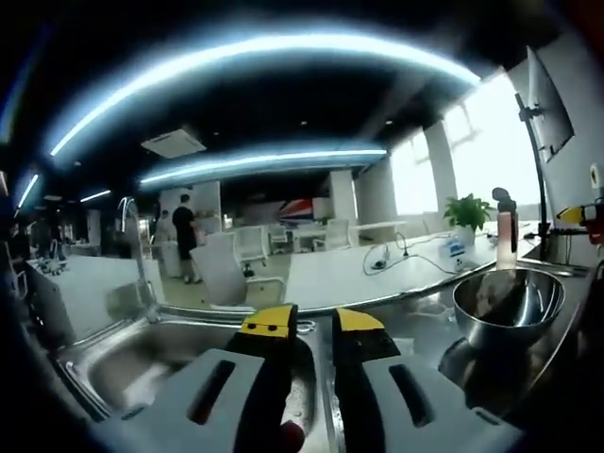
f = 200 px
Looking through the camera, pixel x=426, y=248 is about 1.10 m away.
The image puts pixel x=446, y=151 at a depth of 2.94 m.
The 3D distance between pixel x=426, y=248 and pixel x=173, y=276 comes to 4.16 m.
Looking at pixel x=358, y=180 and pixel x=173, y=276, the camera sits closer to pixel x=173, y=276.
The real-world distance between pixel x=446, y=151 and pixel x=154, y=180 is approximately 6.20 m.
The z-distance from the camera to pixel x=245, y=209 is 4.89 m.
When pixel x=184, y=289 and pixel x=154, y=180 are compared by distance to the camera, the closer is pixel x=184, y=289.
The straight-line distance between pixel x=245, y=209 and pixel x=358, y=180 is 3.72 m.
